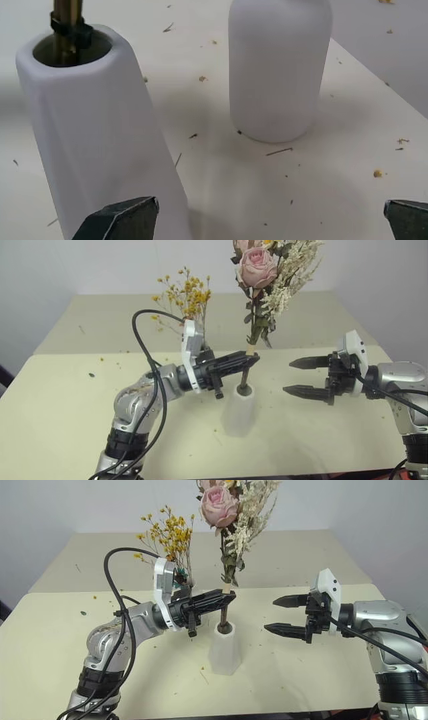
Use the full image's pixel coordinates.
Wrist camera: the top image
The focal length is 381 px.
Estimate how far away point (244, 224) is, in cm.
28.0
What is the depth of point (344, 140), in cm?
33.6
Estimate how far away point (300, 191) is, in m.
0.301
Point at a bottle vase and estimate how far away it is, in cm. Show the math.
Pixel: (280, 48)
Opposite edges: (228, 42), (329, 42)
Apparent size = 329 - 228 = 101 px
True size ≈ 7.4 cm
Depth = focal length * true size / apparent size = 381 * 7.4 / 101 = 27.9 cm
